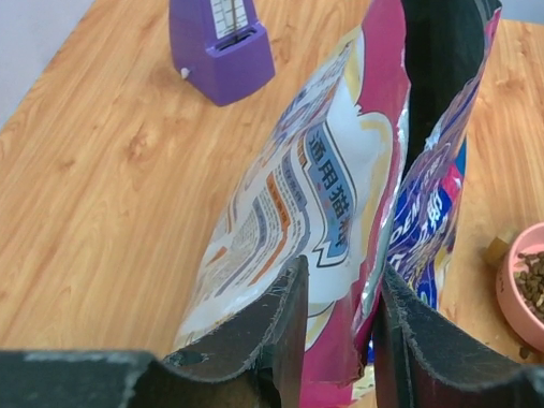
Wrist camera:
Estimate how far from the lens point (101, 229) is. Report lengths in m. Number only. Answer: 0.483
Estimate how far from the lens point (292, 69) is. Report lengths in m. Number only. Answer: 0.615
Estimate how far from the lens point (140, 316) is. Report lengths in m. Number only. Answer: 0.429
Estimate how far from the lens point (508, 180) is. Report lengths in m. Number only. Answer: 0.503
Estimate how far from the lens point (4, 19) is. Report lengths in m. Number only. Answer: 0.548
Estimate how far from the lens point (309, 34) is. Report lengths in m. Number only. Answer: 0.658
